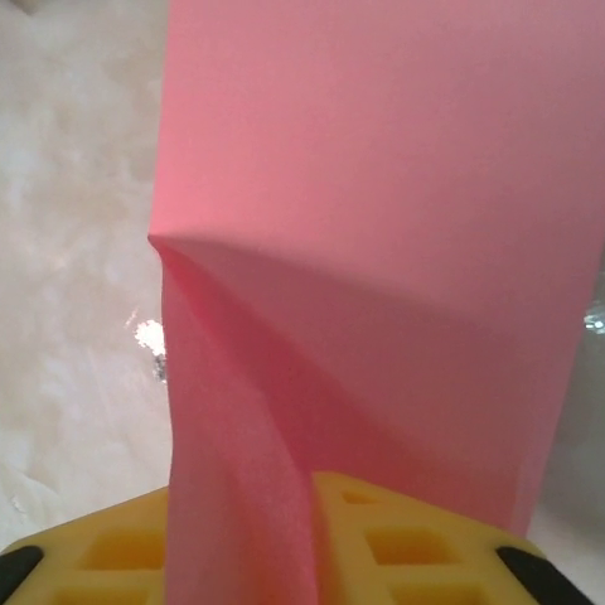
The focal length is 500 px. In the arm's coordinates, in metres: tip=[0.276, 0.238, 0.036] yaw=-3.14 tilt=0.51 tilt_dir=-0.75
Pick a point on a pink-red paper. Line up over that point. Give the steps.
Pink-red paper: at (390, 173)
Going straight down, the gripper lands at: (303, 457)
Error right in the picture: about 0.017 m
Error up in the picture: about 0.061 m
Picture right, in the arm's axes = (cos(yaw), sin(yaw)) = (cos(-3.14), sin(-3.14)) = (-1.000, -0.002)
Picture up, in the arm's axes = (-sin(yaw), cos(yaw)) = (0.002, -1.000)
Move = error right * picture right + error up * picture up = 0.017 * (-1.000, -0.002) + 0.061 * (0.002, -1.000) = (-0.017, -0.061) m
Goal = tip + move = (0.276, 0.238) + (-0.017, -0.061) = (0.259, 0.177) m
Length of the move = sqrt((-0.017)^2 + (-0.061)^2) = 0.063 m
Lined up before moving (within 0.02 m)? 0.063 >= 0.02, so no
